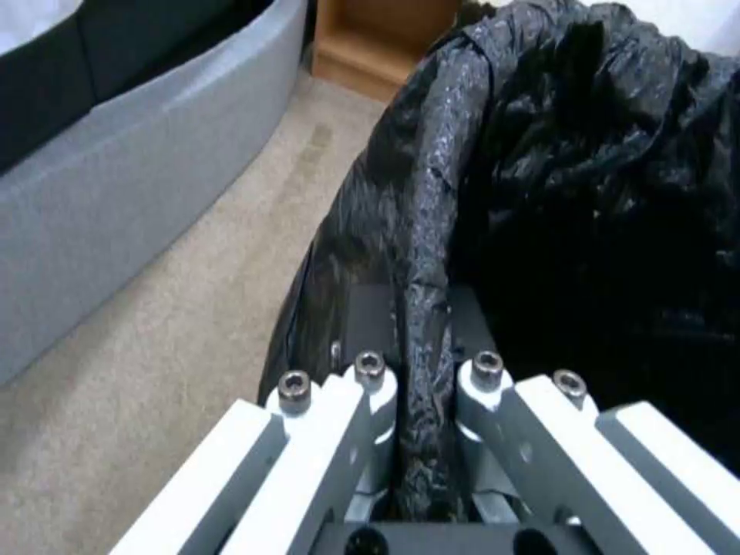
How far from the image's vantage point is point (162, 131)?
0.51m

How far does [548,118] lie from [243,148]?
0.65 meters

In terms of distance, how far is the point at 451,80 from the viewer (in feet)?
0.41

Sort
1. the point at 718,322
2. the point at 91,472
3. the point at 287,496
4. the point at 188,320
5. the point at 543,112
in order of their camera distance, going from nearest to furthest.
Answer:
the point at 287,496, the point at 543,112, the point at 718,322, the point at 91,472, the point at 188,320

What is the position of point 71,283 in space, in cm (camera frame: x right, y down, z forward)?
(-36.3, 0.6, 44.9)

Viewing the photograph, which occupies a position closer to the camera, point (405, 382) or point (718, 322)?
point (405, 382)

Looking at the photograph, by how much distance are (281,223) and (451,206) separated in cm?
60.6

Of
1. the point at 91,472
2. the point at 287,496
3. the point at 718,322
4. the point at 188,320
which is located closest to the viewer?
the point at 287,496

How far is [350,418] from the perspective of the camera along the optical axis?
78 millimetres

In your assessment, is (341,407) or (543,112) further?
(543,112)

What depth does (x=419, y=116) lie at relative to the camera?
4.96 inches

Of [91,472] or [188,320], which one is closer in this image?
[91,472]

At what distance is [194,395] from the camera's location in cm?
47.0

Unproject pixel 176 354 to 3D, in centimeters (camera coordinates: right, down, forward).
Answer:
(-25.8, 7.7, 49.5)

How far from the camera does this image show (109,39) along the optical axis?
16.71 inches

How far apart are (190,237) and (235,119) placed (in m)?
0.17

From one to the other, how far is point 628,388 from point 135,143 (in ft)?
1.79

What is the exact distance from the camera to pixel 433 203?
0.11 m

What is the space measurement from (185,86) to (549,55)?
534mm

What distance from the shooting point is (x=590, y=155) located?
0.555 feet

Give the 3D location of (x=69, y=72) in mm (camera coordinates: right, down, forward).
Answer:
(-317, -160, 389)

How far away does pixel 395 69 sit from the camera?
1061 mm
